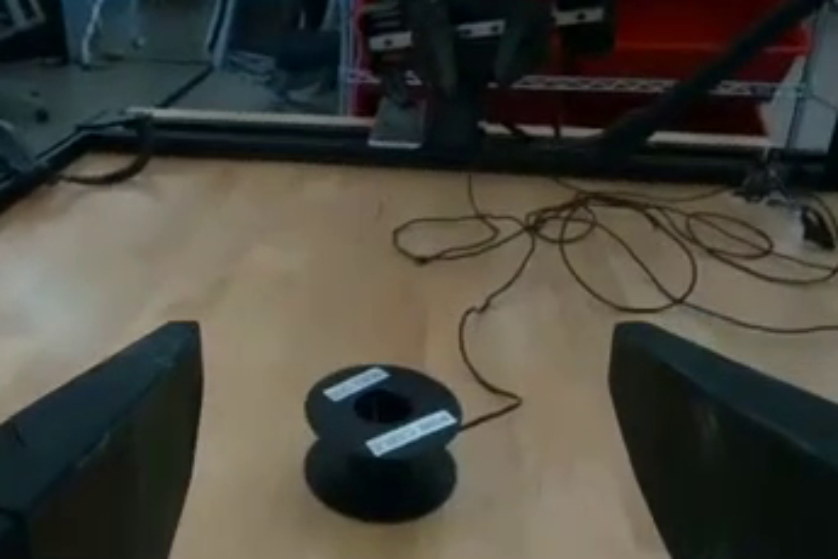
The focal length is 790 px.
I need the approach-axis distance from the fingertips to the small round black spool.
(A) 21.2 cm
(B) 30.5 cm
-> A
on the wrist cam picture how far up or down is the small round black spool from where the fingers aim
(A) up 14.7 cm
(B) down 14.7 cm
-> B
